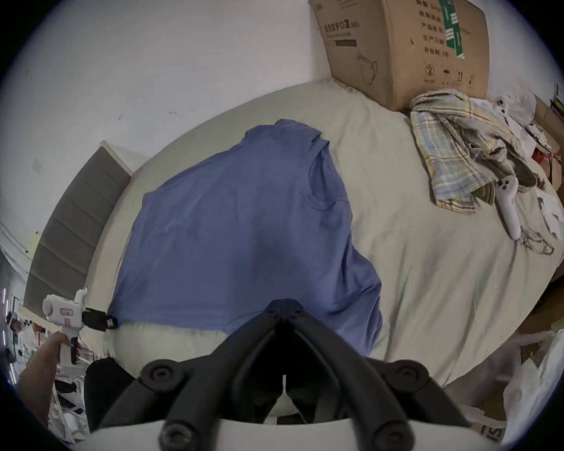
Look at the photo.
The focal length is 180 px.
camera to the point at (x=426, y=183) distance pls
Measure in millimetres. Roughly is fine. 242
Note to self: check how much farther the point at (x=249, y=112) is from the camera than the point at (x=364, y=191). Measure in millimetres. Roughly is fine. 407
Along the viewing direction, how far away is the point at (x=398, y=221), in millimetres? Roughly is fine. 229
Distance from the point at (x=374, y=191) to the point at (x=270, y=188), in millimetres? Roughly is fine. 192
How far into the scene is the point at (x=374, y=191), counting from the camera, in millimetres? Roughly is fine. 268
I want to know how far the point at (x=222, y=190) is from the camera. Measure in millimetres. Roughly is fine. 397
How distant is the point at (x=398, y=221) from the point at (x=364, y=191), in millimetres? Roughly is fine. 76
